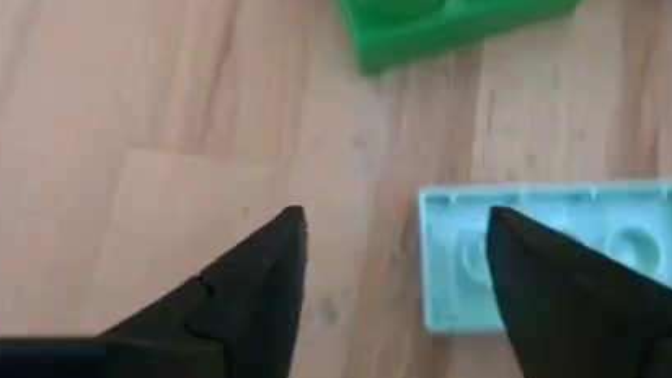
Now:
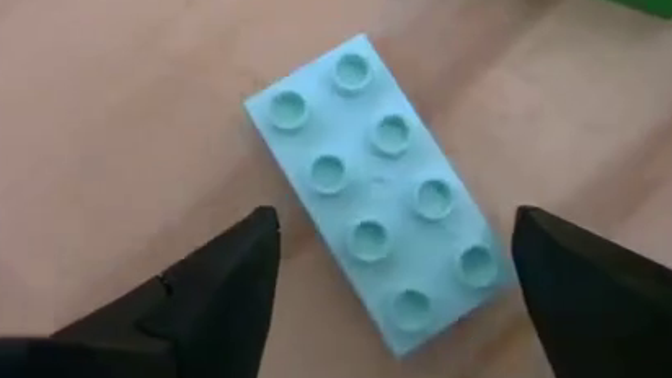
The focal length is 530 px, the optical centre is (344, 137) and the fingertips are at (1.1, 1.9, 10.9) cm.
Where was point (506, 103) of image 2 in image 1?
[505, 164]
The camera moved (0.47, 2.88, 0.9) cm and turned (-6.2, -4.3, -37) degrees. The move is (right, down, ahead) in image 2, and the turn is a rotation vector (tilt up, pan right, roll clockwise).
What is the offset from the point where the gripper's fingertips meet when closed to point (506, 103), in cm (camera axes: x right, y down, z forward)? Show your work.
Match in image 1: (505, 164)
Lens distortion: small
Without the rotation = (505, 164) rotated by (6.2, 4.3, 37) degrees = (513, 216)
Disparity in y = 216 - 103 = 113 px
Pixels from centre = 216 - 137 = 79 px
Depth = (focal length * move down - pixels from centre * move ahead) / disparity = (530 * 2.88 - 79 * 0.9) / 113 = (1526.4 - 71.1) / 113 = 1455.3 / 113 = 12.9 cm
Right of the camera = (x - centre x) * depth / focal length = (506 - 344) * 12.9 / 530 = 3.9 cm
Down from the camera = (y - centre y) * depth / focal length = (103 - 137) * 12.9 / 530 = -0.8 cm
From the fingertips = (right, down, depth) - fingertips = (3.9, -0.8, 12.9) - (1.1, 1.9, 10.9) = (2.8, -2.7, 2.0) cm
Is that point where the fingertips would close? no
